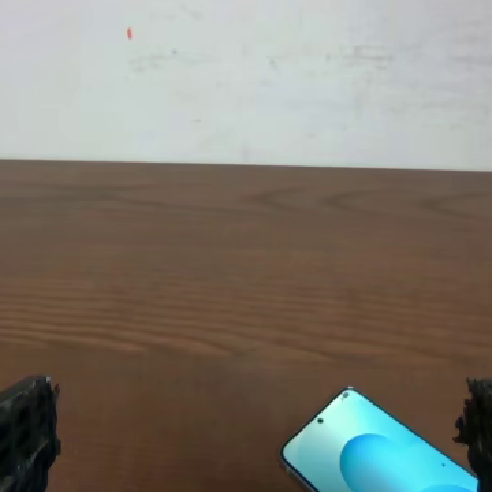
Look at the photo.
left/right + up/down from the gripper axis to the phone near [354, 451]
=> The gripper should go 2.2 in right and 5.6 in down.
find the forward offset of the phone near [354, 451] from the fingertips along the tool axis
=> About 4.1 in.
